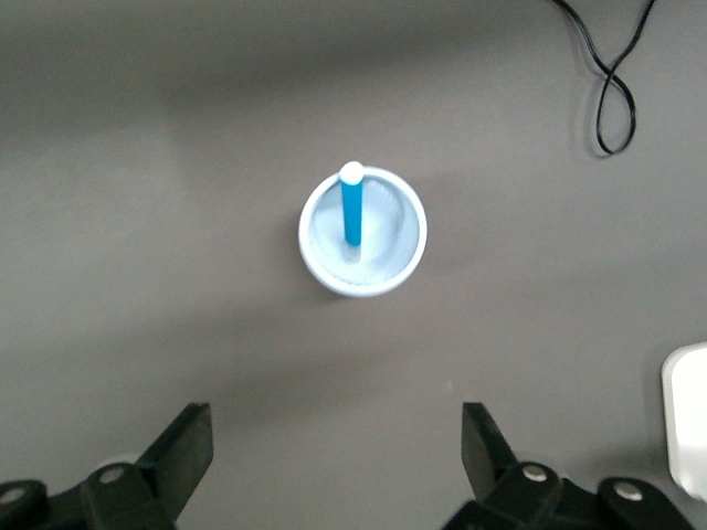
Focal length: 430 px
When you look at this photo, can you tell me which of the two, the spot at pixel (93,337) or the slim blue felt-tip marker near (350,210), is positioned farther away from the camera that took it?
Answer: spot at pixel (93,337)
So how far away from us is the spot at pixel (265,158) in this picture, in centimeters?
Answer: 38.1
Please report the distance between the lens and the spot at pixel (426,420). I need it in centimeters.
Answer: 43.6
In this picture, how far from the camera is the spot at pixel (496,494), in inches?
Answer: 3.9
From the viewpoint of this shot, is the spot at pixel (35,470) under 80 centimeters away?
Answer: Yep.
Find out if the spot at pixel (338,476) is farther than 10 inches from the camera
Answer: Yep.
